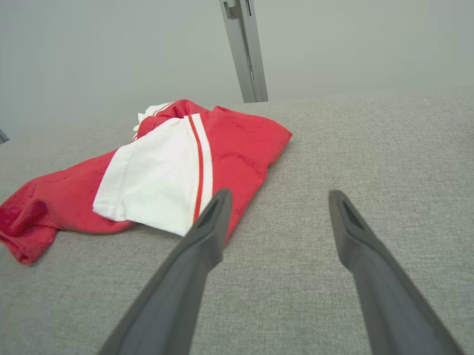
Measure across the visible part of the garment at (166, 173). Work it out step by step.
True span ≈ 26.5 cm
Edge pixels: (10, 196), (277, 157)
Span in pixels = √((277 − 10)² + (196 − 157)²) = 270 px
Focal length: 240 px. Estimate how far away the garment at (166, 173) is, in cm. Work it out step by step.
Depth = focal length × true span / span in pixels = 240 × 26.5 / 270 = 23.6 cm
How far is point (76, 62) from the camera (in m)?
0.704
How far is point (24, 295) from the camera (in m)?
0.186
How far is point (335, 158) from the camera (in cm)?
25.1
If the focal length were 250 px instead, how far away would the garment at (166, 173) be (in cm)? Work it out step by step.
Depth = focal length × true span / span in pixels = 250 × 26.5 / 270 = 24.5 cm
